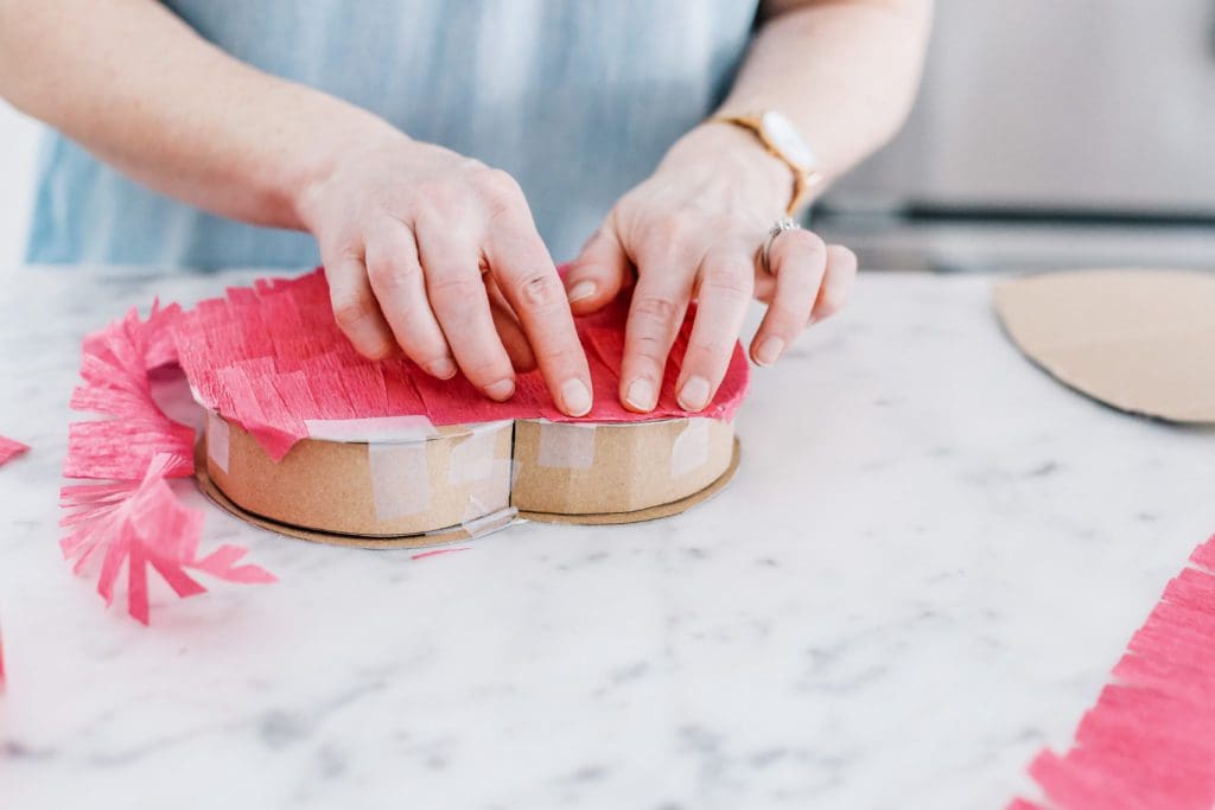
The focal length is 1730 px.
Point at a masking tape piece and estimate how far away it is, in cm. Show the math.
Location: (371, 428)
Edge pixels: (307, 431), (437, 431)
Span in pixels = 437 - 307 = 130 px
Actual span ~ 5.8 cm
Depth = focal length * actual span / span in pixels = 1730 * 5.8 / 130 = 77.2 cm
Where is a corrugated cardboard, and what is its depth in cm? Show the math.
Location: (452, 502)
Edge pixels: (204, 491), (737, 465)
Span in pixels = sqrt((737 - 204)**2 + (491 - 465)**2) = 534 px
Actual span ~ 24.8 cm
Depth = focal length * actual span / span in pixels = 1730 * 24.8 / 534 = 80.3 cm
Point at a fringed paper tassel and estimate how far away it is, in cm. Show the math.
Location: (134, 473)
Edge pixels: (112, 325), (146, 622)
Span in pixels = sqrt((146 - 112)**2 + (622 - 325)**2) = 299 px
Actual span ~ 14.1 cm
Depth = focal length * actual span / span in pixels = 1730 * 14.1 / 299 = 81.6 cm
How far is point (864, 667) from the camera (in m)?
0.722
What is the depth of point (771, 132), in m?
1.038
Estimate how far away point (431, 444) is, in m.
0.777
